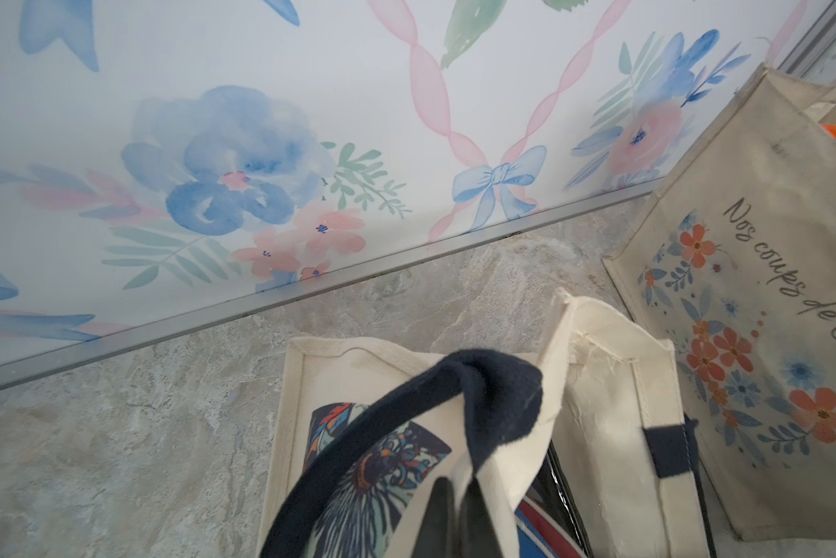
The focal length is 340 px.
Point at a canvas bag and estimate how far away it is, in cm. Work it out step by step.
Position in the image: (781, 260)
Edges: (775, 72), (775, 537)
Apparent size = 537 - 72 = 465 px
Physical size ~ 39.0 cm
Depth = focal length * physical size / apparent size = 340 * 39.0 / 465 = 28.5 cm
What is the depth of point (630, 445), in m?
0.231
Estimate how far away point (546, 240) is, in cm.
51.0
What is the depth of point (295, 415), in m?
0.339
